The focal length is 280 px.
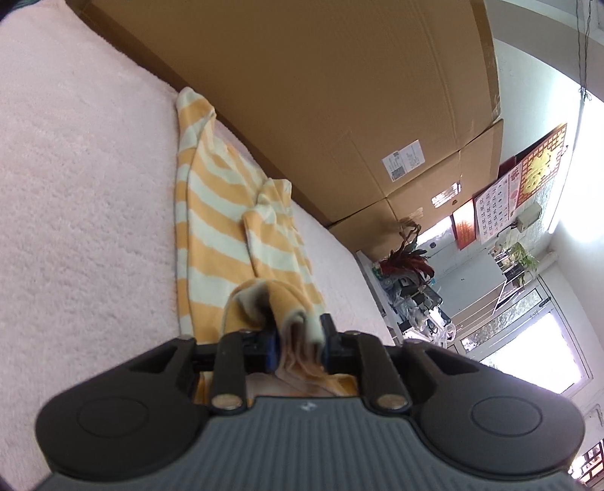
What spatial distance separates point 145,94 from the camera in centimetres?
24.1

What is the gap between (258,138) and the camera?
43.3 centimetres

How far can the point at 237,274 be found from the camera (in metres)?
0.220

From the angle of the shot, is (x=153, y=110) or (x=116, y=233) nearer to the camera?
(x=116, y=233)

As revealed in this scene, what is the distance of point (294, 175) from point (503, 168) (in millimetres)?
754

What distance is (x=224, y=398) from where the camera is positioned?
61mm

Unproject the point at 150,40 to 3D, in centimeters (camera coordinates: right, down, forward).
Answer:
(-21.0, -27.7, 24.5)

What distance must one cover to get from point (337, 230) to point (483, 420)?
0.653 metres

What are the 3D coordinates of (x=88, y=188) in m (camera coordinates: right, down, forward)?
(-0.139, -0.040, 0.133)

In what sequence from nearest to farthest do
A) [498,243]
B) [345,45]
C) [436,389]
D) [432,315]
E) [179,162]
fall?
[436,389] < [179,162] < [345,45] < [432,315] < [498,243]

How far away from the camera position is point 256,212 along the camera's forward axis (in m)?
0.272

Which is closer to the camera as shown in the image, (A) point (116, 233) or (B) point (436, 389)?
(B) point (436, 389)

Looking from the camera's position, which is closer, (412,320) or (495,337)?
(412,320)

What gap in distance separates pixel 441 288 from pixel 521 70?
40.76 inches

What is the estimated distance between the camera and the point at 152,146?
21.8 centimetres

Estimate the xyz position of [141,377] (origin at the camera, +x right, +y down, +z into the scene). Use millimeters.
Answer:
(-46, 34, 61)

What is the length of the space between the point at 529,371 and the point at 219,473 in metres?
2.674

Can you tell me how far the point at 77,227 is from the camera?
0.115m

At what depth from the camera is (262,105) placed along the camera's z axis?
1.263 ft

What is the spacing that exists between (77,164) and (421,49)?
0.487m

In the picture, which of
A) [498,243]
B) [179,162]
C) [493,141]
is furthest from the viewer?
[498,243]

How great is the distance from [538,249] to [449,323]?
1.466 metres

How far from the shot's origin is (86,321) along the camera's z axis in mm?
97
